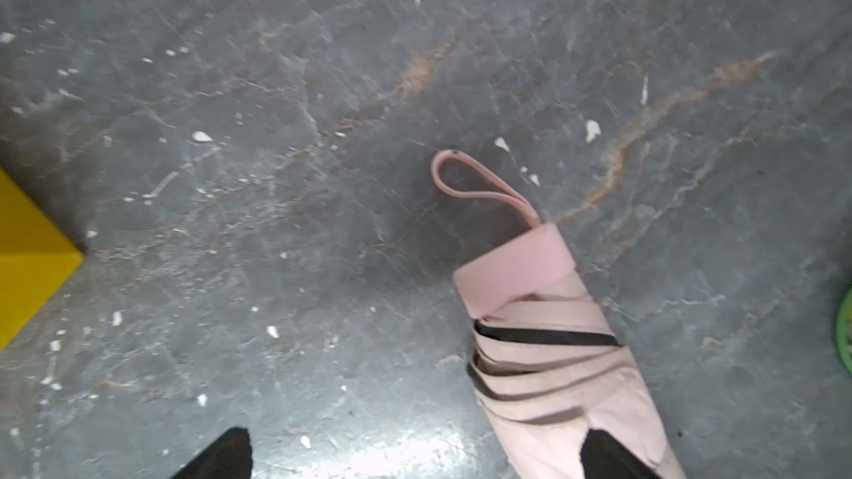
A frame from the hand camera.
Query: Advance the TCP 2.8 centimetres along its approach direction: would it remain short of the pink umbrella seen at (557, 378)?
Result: yep
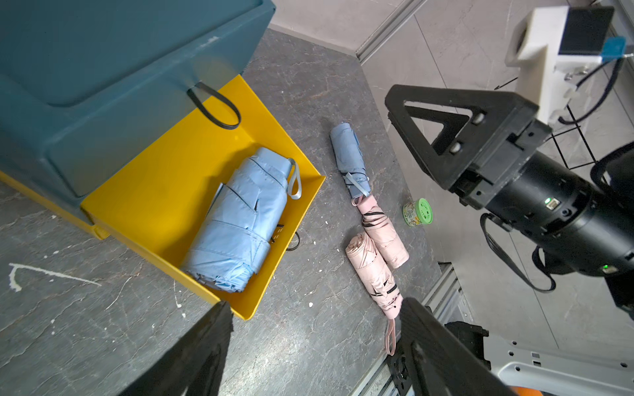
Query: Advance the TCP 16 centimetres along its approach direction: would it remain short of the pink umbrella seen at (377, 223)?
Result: yep
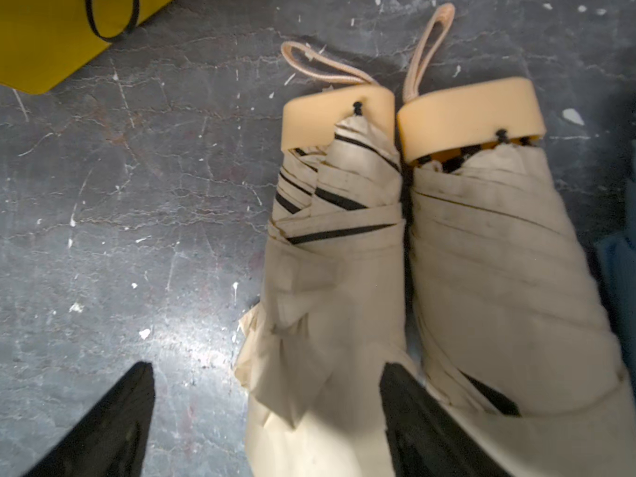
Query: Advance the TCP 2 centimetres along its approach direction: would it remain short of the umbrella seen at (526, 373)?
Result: nope
